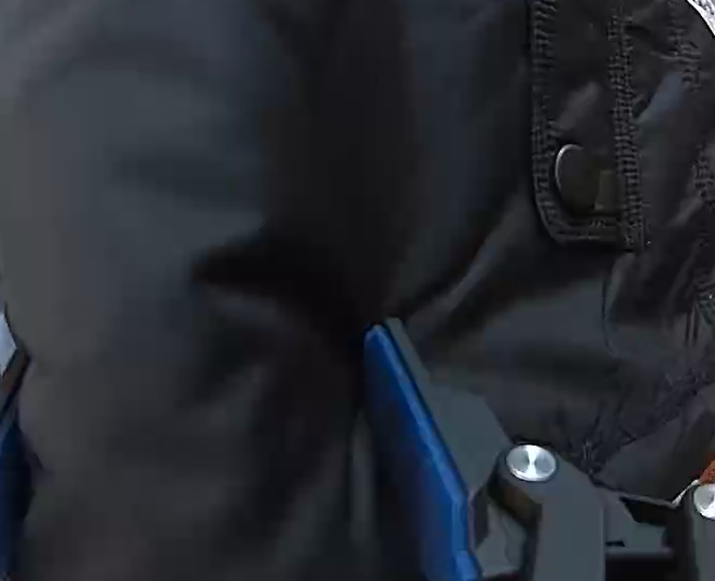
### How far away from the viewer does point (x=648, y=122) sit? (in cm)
18.7 centimetres

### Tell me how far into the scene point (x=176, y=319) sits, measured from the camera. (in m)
0.080 metres

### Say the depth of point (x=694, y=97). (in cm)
20.5 centimetres

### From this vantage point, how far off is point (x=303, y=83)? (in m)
0.101 metres

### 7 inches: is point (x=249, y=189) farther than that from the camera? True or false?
False

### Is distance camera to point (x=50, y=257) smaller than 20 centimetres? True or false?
True

